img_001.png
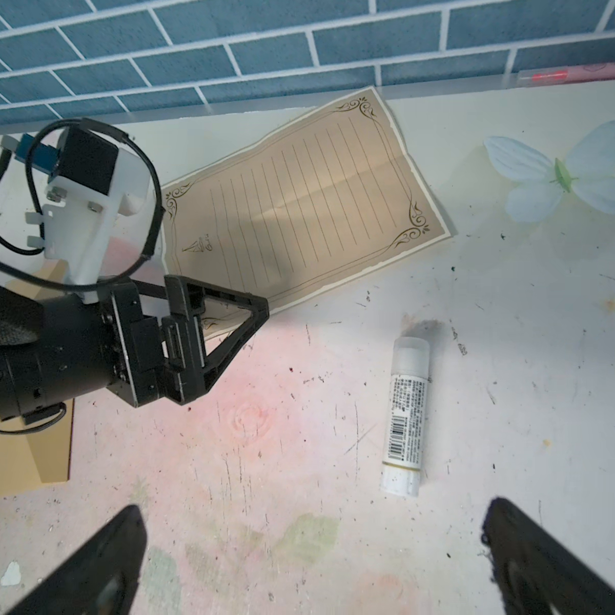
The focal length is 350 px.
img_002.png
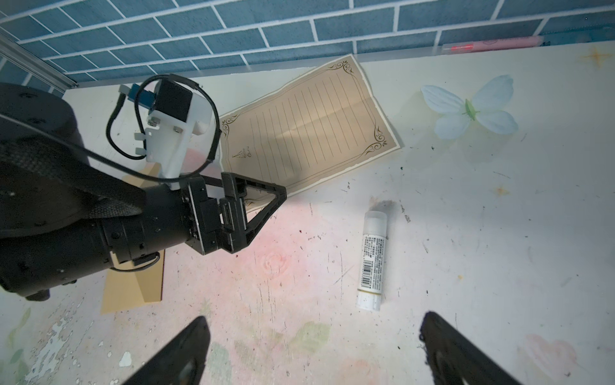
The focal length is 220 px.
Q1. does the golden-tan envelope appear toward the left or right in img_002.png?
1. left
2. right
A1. 1

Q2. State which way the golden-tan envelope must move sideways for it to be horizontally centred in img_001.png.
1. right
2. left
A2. 1

